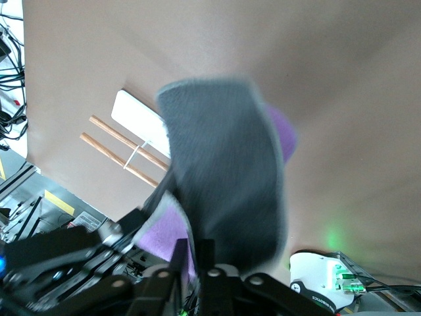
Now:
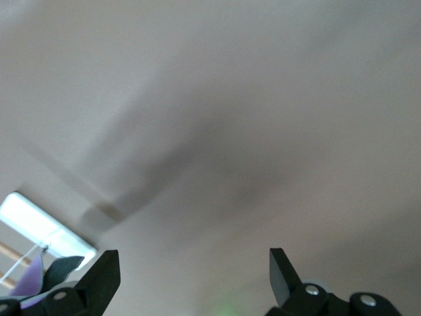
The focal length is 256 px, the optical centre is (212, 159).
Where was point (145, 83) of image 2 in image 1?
out of view
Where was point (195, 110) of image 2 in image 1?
out of view
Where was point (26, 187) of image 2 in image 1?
[130, 82]
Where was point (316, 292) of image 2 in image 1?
on the gripper
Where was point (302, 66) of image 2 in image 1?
out of view
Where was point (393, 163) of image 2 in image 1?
out of view
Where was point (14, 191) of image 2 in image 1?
[121, 89]
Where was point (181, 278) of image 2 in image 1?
[289, 173]
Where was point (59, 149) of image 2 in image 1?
[154, 29]
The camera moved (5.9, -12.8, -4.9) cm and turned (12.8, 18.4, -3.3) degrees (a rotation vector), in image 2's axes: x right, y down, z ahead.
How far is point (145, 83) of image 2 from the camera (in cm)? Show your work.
Match in image 1: out of view, so can't triangulate
Depth ≈ 42.0 cm
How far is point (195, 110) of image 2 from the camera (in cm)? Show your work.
Match in image 1: out of view, so can't triangulate
Depth ≈ 42.9 cm
